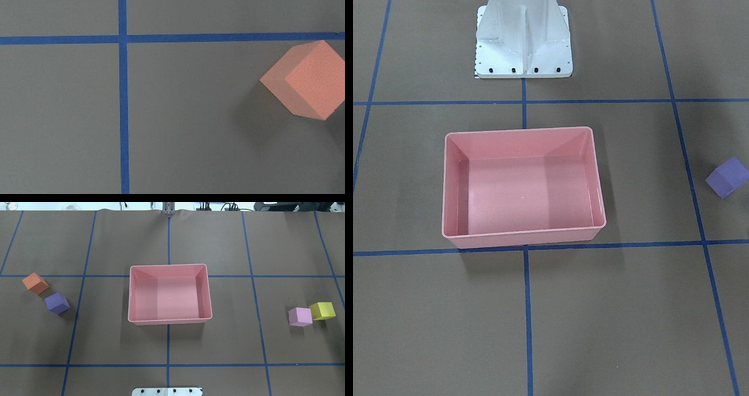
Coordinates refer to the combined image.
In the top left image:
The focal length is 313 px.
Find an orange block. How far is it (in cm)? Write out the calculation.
Pixel: (306, 79)
Endpoints: (285, 53), (337, 106)
Size in pixels = √((337 - 285)² + (106 - 53)²) = 74 px
Physical size ≈ 8.3 cm
Distance from the camera = focal length · physical size / size in pixels = 313 · 8.3 / 74 = 35.1 cm
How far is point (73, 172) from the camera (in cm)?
37.9
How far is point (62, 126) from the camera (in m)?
0.38
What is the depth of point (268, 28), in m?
0.39
